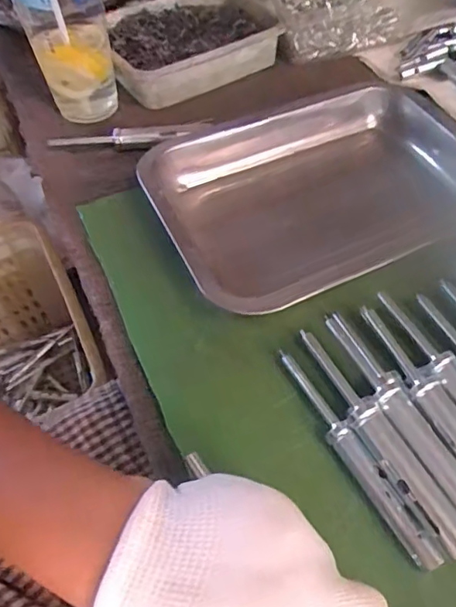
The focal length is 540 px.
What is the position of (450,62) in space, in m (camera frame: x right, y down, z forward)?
(0.229, -0.247, 0.532)

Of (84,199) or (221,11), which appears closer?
(84,199)

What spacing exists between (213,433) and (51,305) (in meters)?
0.781

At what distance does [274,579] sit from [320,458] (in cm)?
10.3

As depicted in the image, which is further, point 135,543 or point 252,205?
point 252,205

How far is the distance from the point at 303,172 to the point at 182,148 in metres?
0.108

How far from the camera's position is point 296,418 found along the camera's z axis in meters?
0.327

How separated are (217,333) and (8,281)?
0.667 metres

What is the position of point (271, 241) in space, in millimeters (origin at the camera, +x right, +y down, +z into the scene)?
(35, -48, 420)

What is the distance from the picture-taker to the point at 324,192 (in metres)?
0.450

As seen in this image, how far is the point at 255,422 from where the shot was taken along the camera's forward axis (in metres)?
0.325

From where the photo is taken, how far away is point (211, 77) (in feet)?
1.750

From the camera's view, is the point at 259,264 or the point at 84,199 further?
the point at 84,199

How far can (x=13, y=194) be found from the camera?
1.057 meters

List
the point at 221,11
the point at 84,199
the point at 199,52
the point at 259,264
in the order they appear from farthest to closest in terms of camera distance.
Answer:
1. the point at 221,11
2. the point at 199,52
3. the point at 84,199
4. the point at 259,264

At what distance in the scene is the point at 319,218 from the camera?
0.431m

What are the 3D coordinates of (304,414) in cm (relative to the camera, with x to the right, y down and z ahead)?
(4.8, 6.9, 32.9)

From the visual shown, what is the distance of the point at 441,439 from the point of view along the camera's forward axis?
29.2 centimetres

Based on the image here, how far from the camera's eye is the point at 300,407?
1.087ft

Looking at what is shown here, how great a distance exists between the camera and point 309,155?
477 millimetres

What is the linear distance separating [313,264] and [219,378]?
12.8 cm

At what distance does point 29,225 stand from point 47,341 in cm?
24.3

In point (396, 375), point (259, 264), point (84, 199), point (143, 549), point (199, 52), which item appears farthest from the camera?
point (199, 52)
